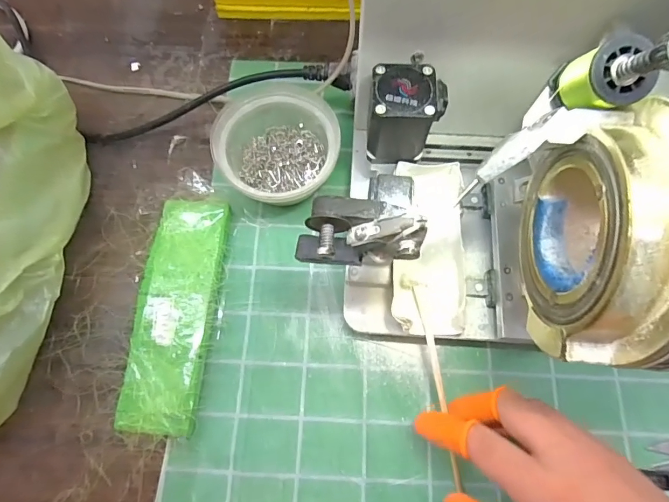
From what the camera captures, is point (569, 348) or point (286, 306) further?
point (286, 306)

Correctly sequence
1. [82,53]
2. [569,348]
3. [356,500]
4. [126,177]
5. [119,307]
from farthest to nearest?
1. [82,53]
2. [126,177]
3. [119,307]
4. [356,500]
5. [569,348]

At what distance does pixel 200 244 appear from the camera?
0.34 meters

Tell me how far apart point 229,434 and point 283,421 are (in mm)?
40

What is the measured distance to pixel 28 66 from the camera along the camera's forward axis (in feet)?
0.97

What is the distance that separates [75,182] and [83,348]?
0.13 meters

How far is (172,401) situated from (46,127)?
0.732 ft

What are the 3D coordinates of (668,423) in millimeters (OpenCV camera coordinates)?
(245, 127, 304)

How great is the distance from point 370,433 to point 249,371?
0.10 metres

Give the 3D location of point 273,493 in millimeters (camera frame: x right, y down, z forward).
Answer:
(-43, 170, 290)

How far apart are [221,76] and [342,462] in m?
0.36

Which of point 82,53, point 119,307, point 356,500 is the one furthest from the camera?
point 82,53

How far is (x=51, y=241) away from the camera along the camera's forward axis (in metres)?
0.30

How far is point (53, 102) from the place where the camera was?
1.036 ft

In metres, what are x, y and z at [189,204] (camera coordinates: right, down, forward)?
(-0.121, -0.039, 0.345)

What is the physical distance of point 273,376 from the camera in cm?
31.5

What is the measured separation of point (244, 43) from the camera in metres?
0.42

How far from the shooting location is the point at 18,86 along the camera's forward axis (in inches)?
11.25

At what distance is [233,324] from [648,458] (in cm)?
31.9

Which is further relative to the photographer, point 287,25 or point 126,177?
point 287,25

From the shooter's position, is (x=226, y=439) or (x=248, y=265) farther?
(x=248, y=265)

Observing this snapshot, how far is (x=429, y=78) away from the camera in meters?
0.27

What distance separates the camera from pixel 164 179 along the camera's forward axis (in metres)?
0.37
